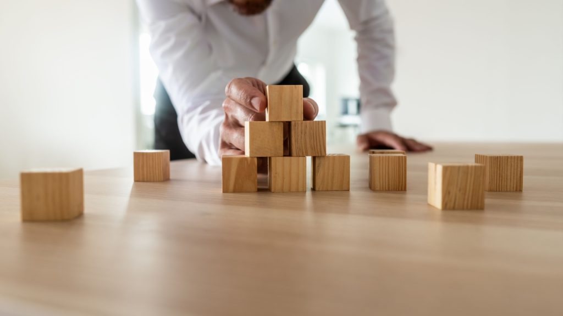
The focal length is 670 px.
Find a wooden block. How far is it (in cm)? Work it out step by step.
Position in the image: (51, 194)
Edges: (21, 198), (83, 190)
Apparent size = √((83 - 21)² + (198 - 190)²) = 63 px
True size ≈ 5.1 cm
Distance from the camera = focal length × true size / apparent size = 670 × 5.1 / 63 = 54.2 cm
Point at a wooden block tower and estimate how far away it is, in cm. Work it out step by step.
Position in the image: (297, 147)
Edges: (225, 155), (348, 158)
Apparent size = √((348 - 225)² + (158 - 155)²) = 123 px
True size ≈ 12.7 cm
Distance from the camera = focal length × true size / apparent size = 670 × 12.7 / 123 = 69.2 cm
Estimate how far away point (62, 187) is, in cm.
55.0
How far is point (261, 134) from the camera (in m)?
0.688
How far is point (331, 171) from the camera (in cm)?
69.3
